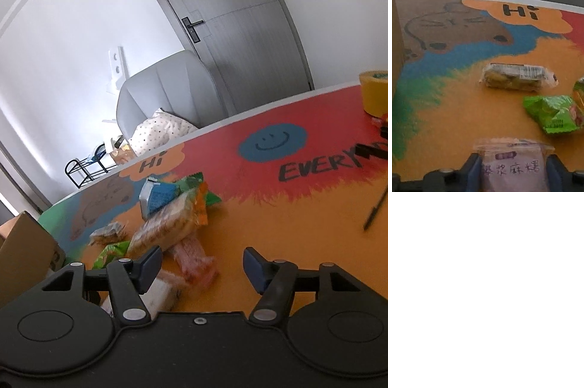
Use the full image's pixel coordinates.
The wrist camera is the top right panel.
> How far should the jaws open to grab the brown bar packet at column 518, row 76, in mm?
22 millimetres.
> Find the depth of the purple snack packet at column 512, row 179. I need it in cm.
13.3 centimetres.
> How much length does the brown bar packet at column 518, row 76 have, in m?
0.066 metres.
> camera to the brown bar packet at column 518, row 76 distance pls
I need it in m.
0.221 metres.
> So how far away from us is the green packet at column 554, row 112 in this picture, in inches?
7.2 inches.
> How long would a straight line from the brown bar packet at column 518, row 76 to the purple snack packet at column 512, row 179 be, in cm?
10.8 centimetres.
